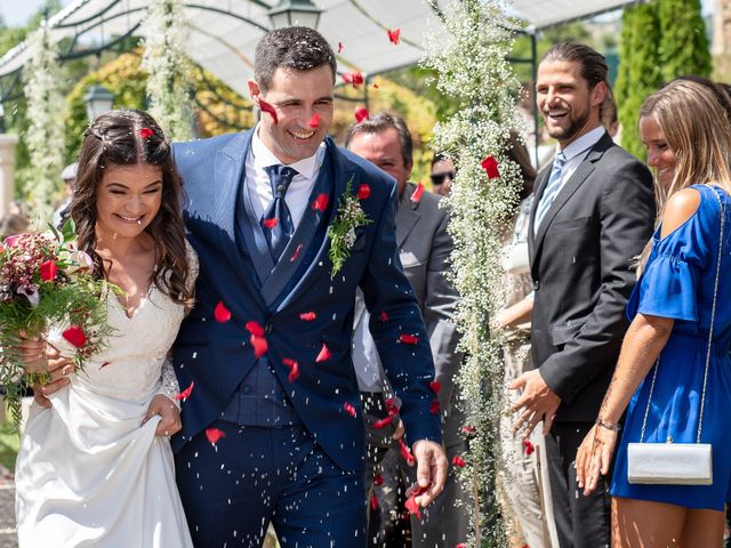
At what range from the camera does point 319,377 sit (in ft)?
14.0

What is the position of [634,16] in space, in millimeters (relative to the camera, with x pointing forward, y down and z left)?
(21859, -4619, -4823)

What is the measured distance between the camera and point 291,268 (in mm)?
4219

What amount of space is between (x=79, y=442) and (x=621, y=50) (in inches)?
773

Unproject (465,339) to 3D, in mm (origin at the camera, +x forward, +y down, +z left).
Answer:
(4863, 262, -399)

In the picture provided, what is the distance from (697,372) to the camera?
441cm

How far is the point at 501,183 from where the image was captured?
4785 mm

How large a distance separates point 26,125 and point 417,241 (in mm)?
27243

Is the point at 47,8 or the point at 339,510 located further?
the point at 47,8

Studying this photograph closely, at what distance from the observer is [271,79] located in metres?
4.23

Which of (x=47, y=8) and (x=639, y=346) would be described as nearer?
(x=639, y=346)

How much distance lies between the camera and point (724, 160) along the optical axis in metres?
4.54

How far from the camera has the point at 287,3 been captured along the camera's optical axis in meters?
9.15

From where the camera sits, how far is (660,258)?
14.4ft

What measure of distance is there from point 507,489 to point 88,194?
2295mm

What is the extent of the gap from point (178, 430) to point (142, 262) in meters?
0.61

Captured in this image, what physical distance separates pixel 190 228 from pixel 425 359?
100 cm

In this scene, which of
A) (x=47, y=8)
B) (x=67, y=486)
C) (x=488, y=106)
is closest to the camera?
(x=67, y=486)

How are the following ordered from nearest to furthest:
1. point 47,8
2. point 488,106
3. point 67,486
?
1. point 67,486
2. point 488,106
3. point 47,8

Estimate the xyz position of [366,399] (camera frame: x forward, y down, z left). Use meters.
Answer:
(5.98, 0.61, 0.00)

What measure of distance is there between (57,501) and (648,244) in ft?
7.60

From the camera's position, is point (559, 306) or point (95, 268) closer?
point (95, 268)

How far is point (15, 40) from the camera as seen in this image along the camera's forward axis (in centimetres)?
4325
